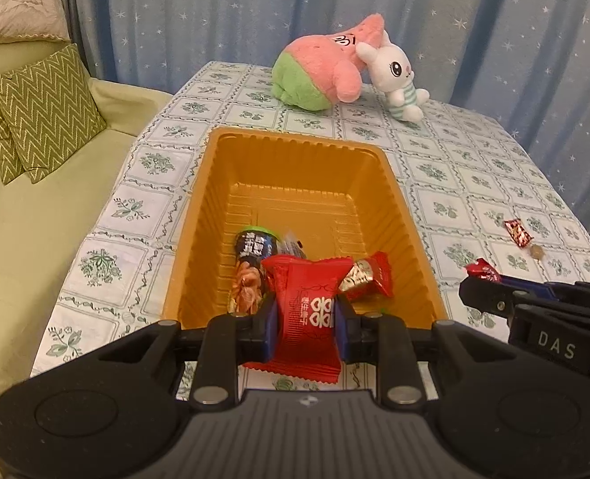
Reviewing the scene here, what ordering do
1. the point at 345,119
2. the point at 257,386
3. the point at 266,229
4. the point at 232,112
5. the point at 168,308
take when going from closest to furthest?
1. the point at 168,308
2. the point at 257,386
3. the point at 266,229
4. the point at 232,112
5. the point at 345,119

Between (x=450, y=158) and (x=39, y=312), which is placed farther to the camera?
(x=39, y=312)

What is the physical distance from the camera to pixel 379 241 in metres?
0.346

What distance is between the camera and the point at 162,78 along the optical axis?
1052mm

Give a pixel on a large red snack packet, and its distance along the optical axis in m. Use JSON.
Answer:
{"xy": [306, 312], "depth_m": 0.142}

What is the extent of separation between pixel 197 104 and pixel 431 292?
19.34 inches

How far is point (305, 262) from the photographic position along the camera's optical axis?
0.523ft

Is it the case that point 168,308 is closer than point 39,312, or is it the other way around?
point 168,308

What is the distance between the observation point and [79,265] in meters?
0.289

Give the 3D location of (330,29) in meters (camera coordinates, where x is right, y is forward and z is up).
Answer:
(0.095, 0.797, 0.589)

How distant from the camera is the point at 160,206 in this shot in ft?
1.188

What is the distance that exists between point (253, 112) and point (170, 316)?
43.0 cm

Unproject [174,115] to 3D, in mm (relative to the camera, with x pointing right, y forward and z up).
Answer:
(-204, 501, 204)

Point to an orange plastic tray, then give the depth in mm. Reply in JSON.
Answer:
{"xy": [299, 161], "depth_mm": 398}

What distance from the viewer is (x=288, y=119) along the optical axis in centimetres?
54.3

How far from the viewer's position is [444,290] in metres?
0.342

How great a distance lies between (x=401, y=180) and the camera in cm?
46.6

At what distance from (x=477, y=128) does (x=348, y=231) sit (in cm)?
54.6

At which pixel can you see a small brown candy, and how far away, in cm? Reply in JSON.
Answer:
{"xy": [537, 252], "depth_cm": 39.2}

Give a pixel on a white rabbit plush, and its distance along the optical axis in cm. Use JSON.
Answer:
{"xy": [395, 77], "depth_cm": 53.7}

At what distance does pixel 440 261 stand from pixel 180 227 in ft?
0.990

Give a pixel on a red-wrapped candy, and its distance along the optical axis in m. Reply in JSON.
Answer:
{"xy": [518, 232], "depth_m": 0.415}
